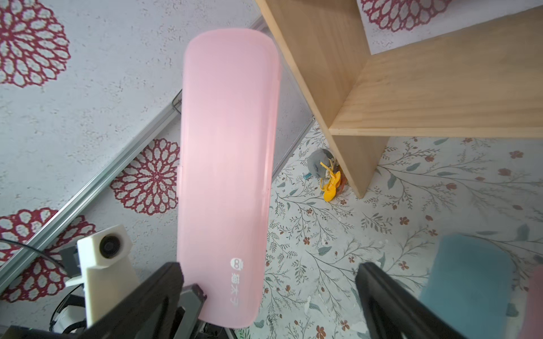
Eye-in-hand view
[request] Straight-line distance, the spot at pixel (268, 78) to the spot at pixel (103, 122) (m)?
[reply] about 0.511 metres
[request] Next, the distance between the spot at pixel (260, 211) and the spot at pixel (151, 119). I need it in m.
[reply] about 0.499 metres
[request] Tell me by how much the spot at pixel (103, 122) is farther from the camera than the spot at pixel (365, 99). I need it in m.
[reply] about 0.135 metres
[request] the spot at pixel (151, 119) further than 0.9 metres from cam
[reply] no
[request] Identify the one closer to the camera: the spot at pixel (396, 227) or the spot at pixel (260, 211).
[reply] the spot at pixel (260, 211)
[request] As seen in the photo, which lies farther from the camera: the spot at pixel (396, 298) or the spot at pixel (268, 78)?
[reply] the spot at pixel (268, 78)
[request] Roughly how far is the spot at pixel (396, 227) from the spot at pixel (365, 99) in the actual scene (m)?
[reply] about 0.241 metres
